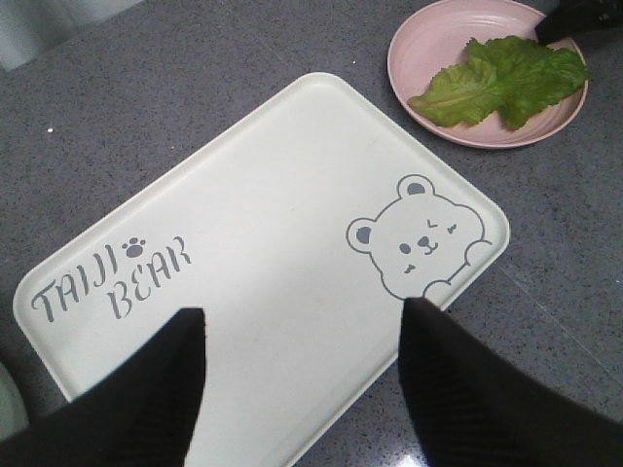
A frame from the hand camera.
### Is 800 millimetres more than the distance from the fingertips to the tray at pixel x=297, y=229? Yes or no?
yes

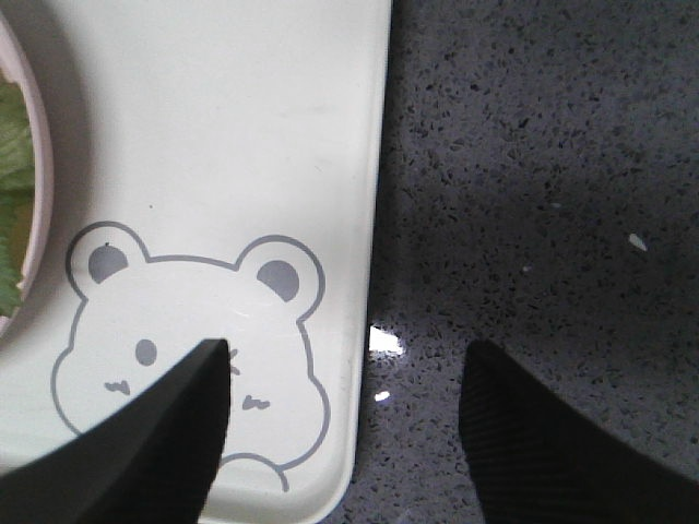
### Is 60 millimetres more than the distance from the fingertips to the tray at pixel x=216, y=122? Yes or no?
no

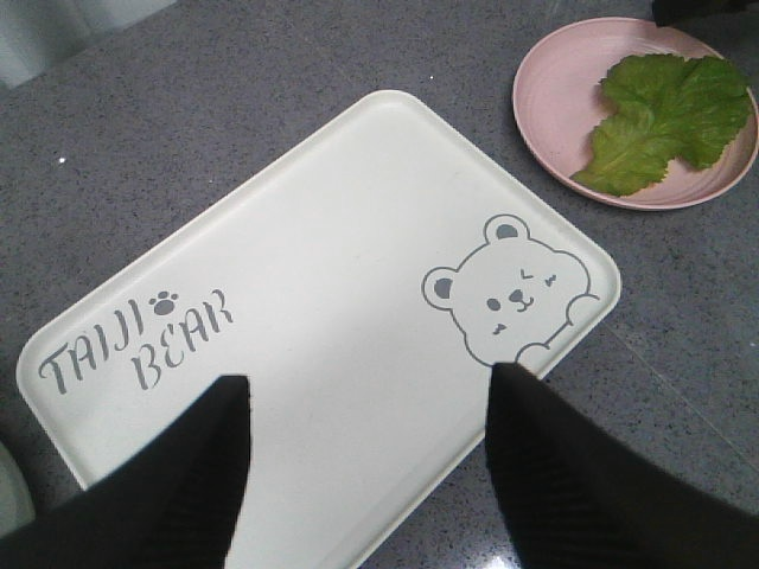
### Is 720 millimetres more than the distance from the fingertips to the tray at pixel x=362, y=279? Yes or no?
yes

